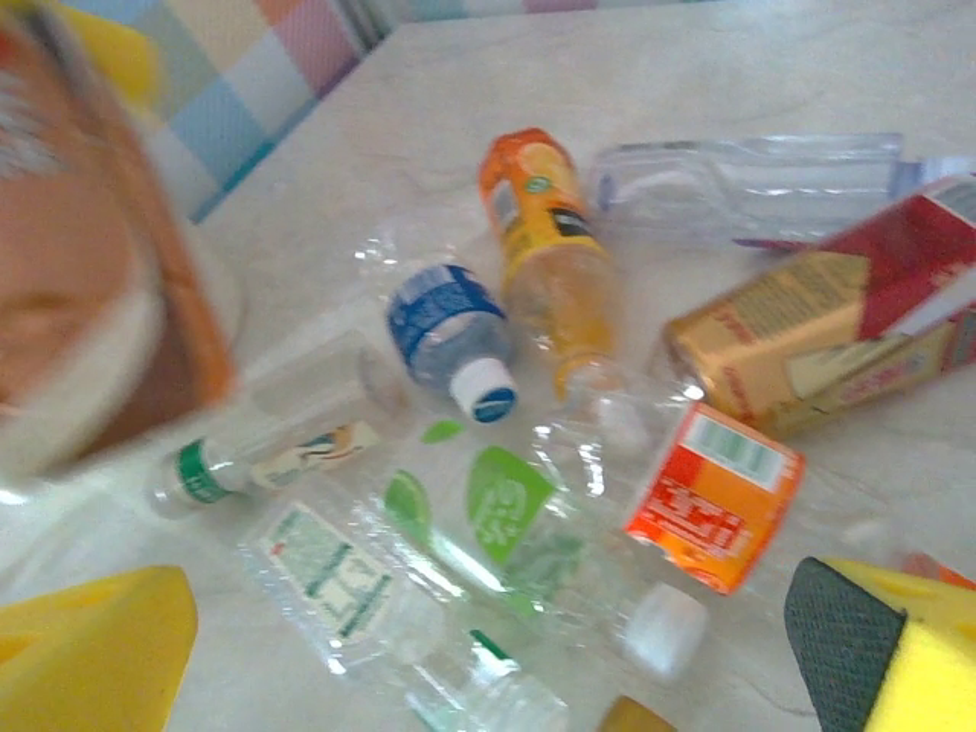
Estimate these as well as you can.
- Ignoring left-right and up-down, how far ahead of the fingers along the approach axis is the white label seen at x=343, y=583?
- about 11.7 cm
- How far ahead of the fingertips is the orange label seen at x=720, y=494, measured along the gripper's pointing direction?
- about 9.2 cm
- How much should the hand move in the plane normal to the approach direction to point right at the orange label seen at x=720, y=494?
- right 7.8 cm, down 5.3 cm
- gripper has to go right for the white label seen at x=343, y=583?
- no
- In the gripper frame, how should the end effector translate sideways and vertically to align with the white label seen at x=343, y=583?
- left 6.0 cm, down 12.0 cm
